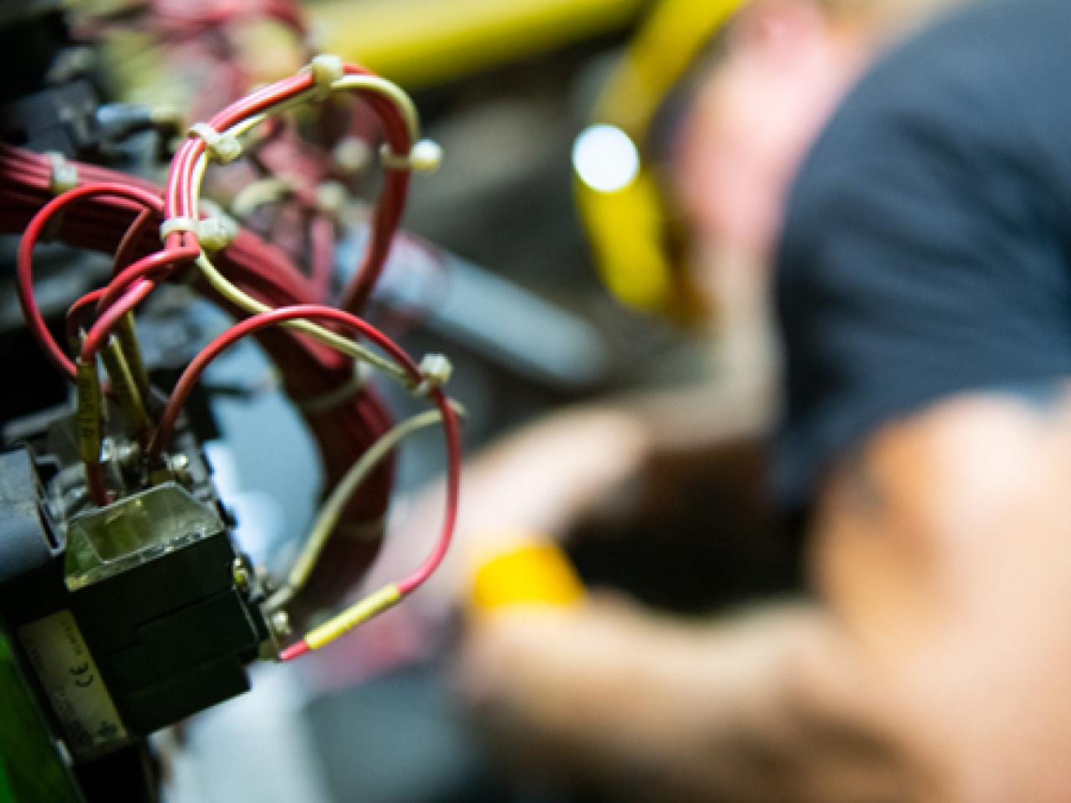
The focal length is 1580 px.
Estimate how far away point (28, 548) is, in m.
0.484
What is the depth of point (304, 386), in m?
0.559
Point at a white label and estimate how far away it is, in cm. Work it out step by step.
Pixel: (72, 683)
Endpoints: (41, 619), (103, 746)
Apparent size = sqrt((103 - 41)^2 + (746 - 619)^2) = 141 px
True size ≈ 4.5 cm
Distance from the camera = focal length * true size / apparent size = 1580 * 4.5 / 141 = 50.4 cm
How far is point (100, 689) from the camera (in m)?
0.506
